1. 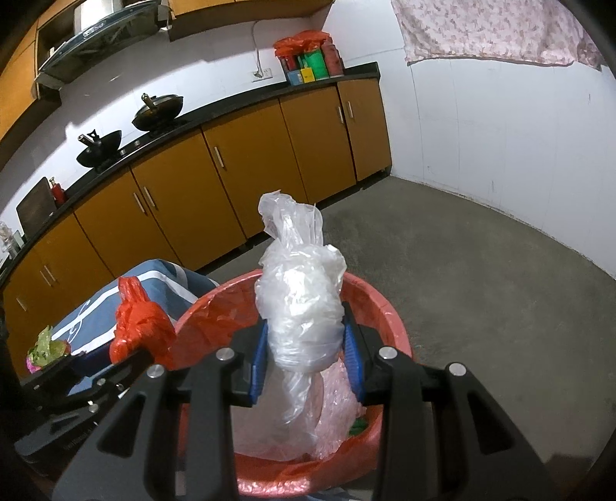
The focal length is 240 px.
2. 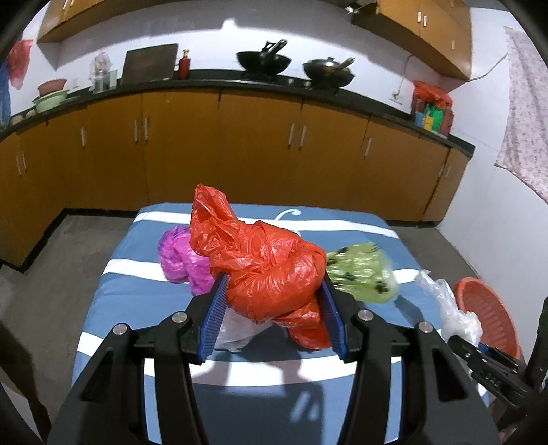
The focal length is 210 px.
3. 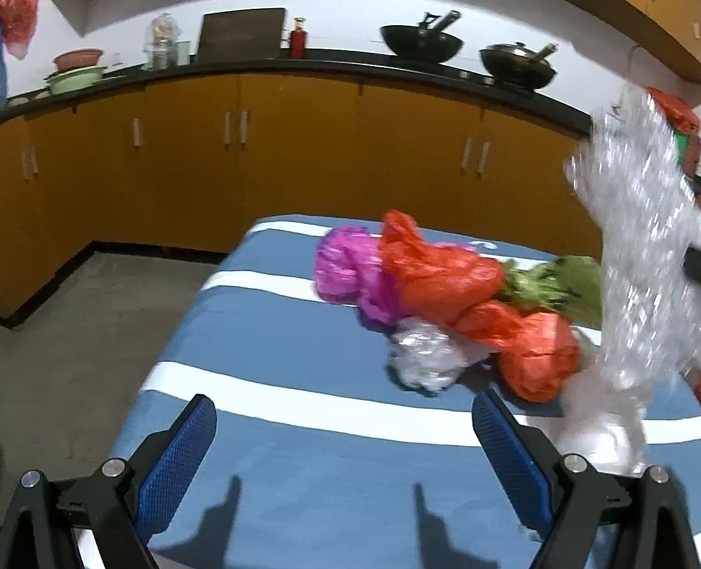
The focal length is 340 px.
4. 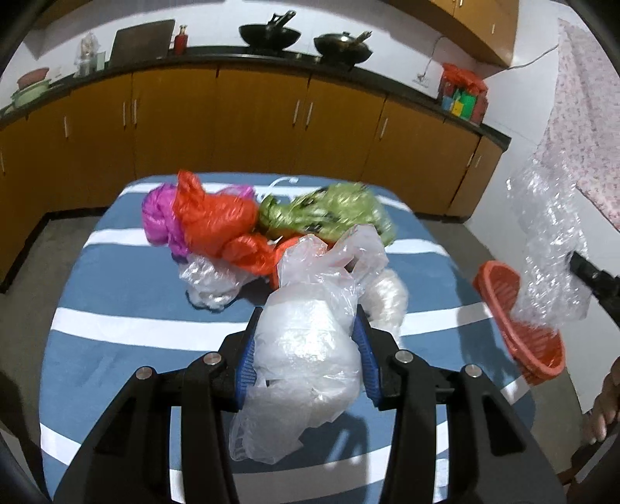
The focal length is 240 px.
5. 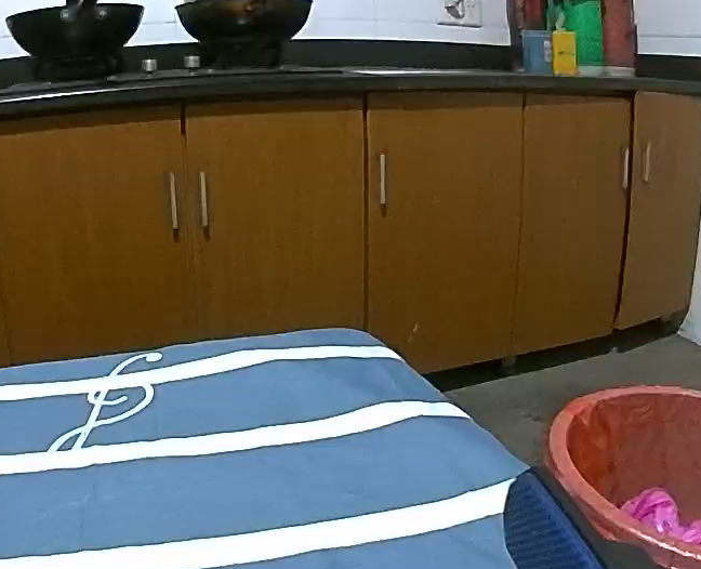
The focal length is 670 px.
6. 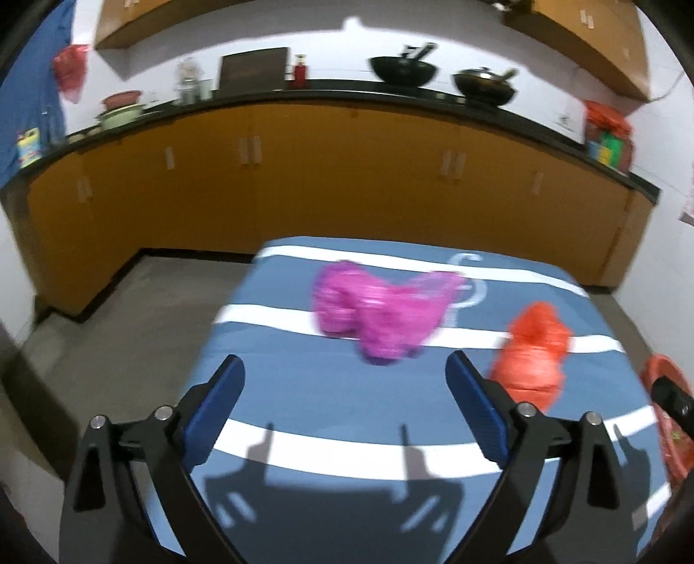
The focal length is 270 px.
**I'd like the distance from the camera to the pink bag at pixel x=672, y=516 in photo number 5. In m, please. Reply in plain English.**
Approximately 0.48 m.

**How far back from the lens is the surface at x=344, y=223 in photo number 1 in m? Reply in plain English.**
I'd say 1.29 m.

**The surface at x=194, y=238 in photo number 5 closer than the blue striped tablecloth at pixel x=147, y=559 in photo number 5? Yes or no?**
No.

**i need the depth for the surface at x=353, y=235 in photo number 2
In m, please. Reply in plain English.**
It's about 0.39 m away.

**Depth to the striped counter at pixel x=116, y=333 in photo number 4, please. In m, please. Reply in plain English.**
Somewhere near 0.15 m.

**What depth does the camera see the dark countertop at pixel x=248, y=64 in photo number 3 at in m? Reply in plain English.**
Its depth is about 0.84 m.

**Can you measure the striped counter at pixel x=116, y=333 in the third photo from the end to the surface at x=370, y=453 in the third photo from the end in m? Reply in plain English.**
They're about 0.24 m apart.

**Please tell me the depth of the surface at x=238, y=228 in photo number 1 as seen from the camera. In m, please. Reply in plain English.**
The camera is 1.22 m from the surface at x=238, y=228 in photo number 1.

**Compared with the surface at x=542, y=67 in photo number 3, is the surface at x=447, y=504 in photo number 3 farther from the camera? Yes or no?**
No.

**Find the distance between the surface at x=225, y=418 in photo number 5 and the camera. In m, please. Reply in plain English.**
Depth: 0.54 m.

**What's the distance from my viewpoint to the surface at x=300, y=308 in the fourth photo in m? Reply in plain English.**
The depth is 0.09 m.

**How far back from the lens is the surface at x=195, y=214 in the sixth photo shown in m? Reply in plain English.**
Looks like 1.05 m.

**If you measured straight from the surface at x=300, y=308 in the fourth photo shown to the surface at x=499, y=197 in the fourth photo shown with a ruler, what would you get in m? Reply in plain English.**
Close to 1.98 m.

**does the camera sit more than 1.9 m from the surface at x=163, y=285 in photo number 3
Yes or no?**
No.

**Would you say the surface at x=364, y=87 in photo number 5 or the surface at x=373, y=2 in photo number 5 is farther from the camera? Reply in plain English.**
The surface at x=373, y=2 in photo number 5 is further.

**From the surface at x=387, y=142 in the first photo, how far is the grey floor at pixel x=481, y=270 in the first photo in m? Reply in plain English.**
I'd say 1.12 m.

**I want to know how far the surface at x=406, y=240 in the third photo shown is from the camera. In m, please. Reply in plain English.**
Somewhere near 0.25 m.

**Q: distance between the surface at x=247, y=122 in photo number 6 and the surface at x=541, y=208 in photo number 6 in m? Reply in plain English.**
Roughly 1.28 m in a straight line.

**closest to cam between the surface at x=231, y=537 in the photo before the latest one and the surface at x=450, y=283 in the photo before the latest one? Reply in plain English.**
The surface at x=231, y=537 in the photo before the latest one is in front.

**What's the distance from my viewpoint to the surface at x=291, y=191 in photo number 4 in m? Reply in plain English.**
Maybe 0.40 m.

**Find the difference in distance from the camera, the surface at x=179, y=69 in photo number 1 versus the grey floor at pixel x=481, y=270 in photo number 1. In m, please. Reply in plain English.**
I'd say 0.28 m.

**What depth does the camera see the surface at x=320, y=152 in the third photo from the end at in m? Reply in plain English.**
Depth: 1.05 m.

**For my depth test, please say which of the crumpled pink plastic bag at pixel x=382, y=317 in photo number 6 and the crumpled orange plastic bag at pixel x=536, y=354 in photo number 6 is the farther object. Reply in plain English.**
The crumpled pink plastic bag, it's more distant.

